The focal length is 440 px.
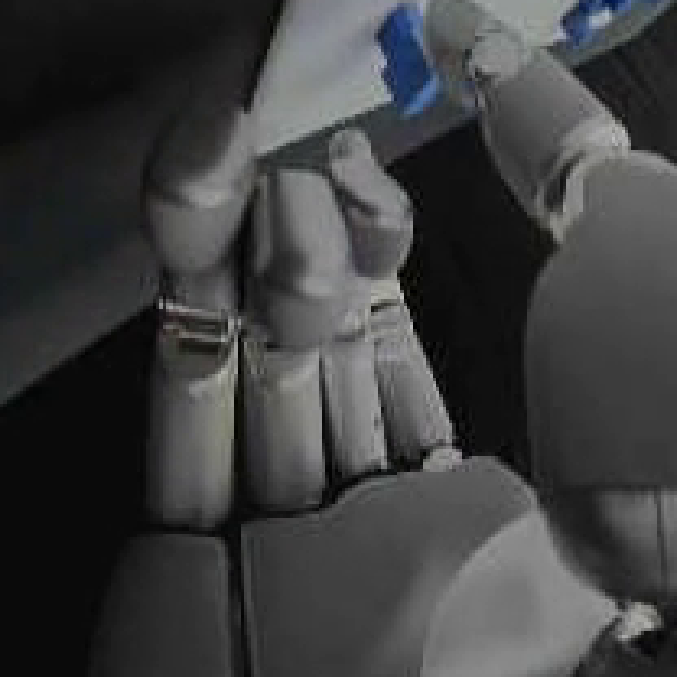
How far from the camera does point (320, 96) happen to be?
0.506ft

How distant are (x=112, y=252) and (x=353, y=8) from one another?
124 mm

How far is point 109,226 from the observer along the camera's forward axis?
152mm

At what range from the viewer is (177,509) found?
0.294 ft

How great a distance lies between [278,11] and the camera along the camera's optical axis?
0.354 ft

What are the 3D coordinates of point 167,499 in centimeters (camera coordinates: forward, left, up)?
(9.0, 3.6, -2.7)

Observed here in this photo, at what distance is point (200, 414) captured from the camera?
90 mm

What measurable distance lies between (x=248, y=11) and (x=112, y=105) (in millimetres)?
41

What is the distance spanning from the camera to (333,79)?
0.486ft

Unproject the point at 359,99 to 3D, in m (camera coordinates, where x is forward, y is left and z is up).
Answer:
(0.174, -0.007, 0.081)

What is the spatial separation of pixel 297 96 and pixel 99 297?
127 millimetres

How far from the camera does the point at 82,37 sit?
7.8cm

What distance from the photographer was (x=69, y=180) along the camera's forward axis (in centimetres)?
11.6

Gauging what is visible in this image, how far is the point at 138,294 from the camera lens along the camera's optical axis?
0.758 feet

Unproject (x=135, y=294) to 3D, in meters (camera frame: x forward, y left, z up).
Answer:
(0.228, 0.109, 0.014)
